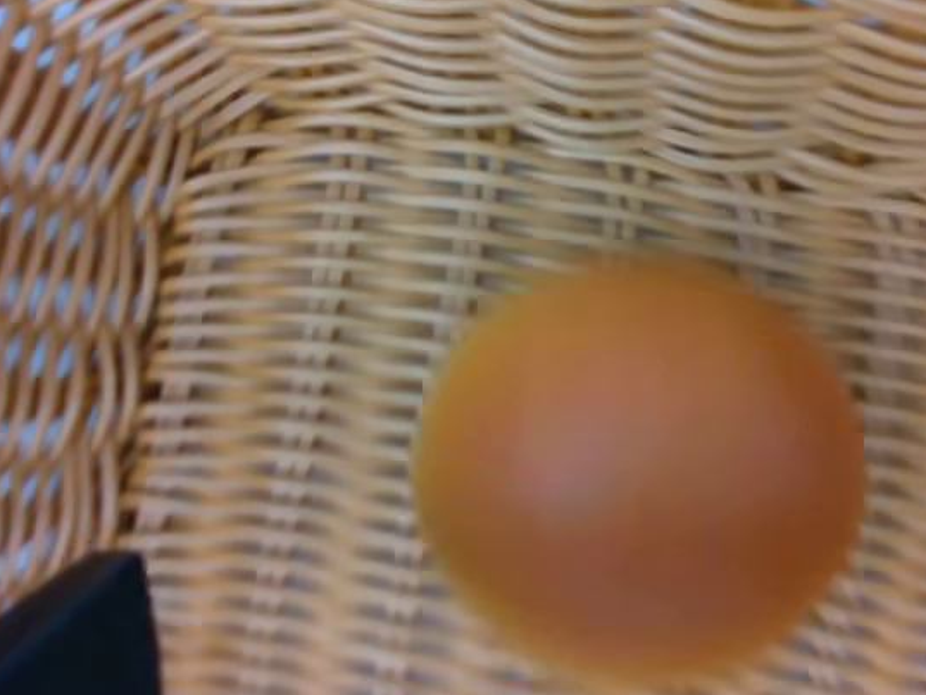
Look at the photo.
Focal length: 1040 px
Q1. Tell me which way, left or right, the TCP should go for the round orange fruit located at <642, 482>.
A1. right

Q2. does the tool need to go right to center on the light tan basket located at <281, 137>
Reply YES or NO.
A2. NO

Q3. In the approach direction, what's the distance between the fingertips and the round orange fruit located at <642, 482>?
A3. roughly 2.9 centimeters

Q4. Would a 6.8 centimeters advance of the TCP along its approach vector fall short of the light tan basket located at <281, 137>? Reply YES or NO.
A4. YES

